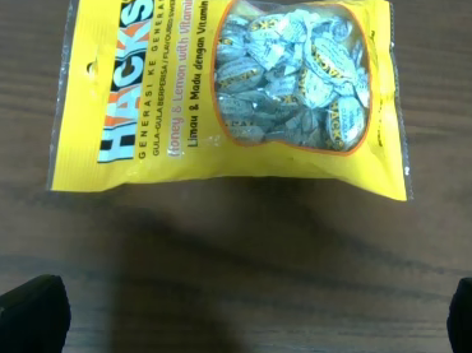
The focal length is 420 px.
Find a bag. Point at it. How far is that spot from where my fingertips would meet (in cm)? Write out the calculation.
Where the fingertips would meet: at (251, 298), depth ≈ 9.5 cm
Bag: at (220, 87), depth ≈ 18.6 cm
Ahead = object depth − fingertip depth = 18.6 − 9.5 = 9.1 cm
Right of the fingertips ≈ -1.5 cm
Down from the fingertips ≈ -6.3 cm
Distance = √(ahead² + right² + down²) = √(9.1² + (-1.5)² + (-6.3)²) = 11.2 cm
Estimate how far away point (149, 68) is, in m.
0.194
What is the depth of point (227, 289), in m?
0.189
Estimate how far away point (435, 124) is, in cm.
22.9
